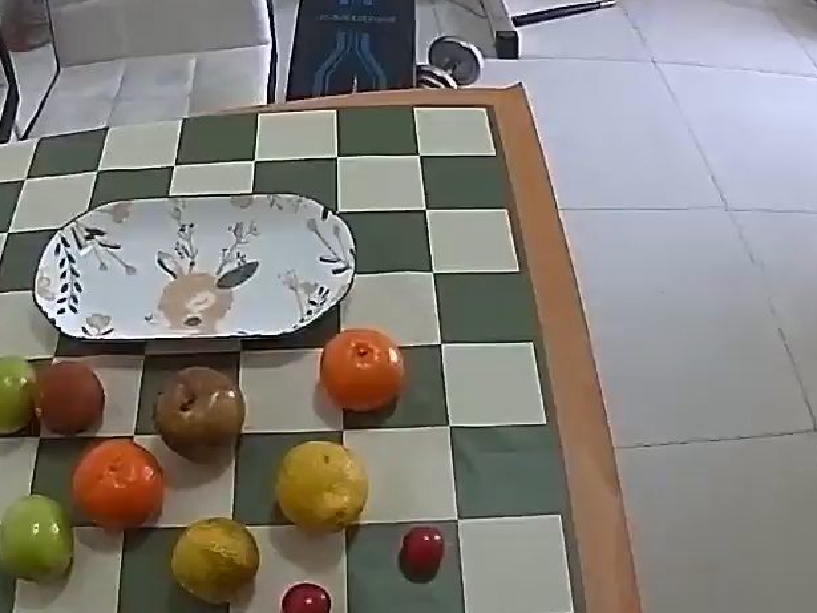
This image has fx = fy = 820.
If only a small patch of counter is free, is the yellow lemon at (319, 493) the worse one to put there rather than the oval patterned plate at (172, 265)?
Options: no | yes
no
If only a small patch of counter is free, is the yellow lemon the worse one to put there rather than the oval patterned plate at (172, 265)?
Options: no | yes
no
